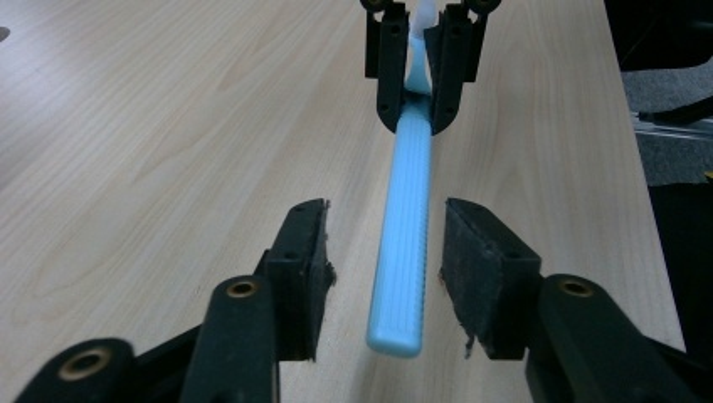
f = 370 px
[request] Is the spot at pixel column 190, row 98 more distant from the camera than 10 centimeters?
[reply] yes
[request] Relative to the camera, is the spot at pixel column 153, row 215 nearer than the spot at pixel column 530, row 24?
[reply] yes
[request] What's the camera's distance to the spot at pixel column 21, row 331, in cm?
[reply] roughly 15.0 centimeters
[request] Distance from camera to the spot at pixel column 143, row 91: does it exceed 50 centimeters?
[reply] no
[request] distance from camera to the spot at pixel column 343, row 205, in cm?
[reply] roughly 18.0 centimeters
